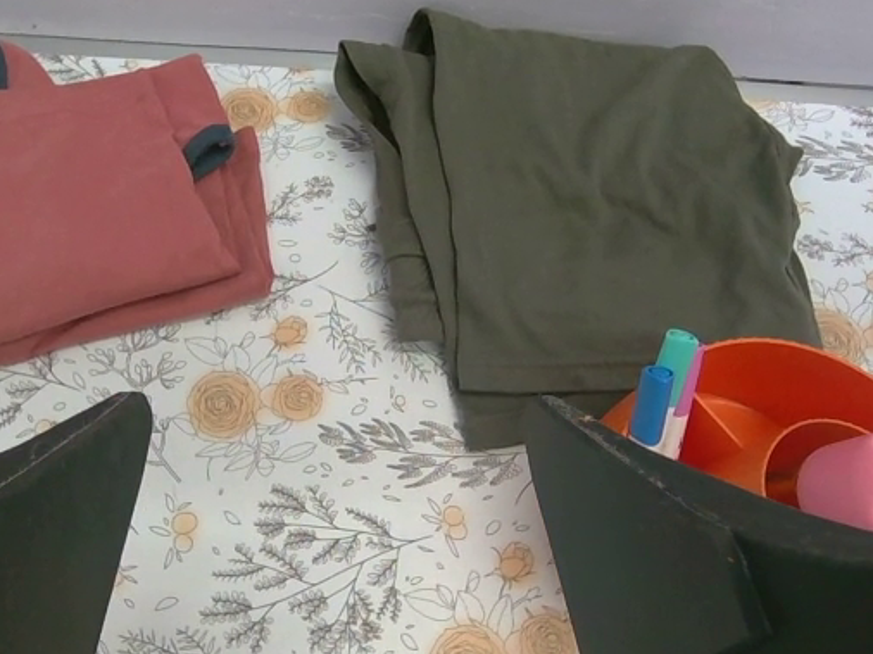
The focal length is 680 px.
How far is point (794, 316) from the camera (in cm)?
35.6
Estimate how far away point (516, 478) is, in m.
0.361
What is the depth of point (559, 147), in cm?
40.6
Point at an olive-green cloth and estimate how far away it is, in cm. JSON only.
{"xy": [587, 197], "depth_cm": 39.6}
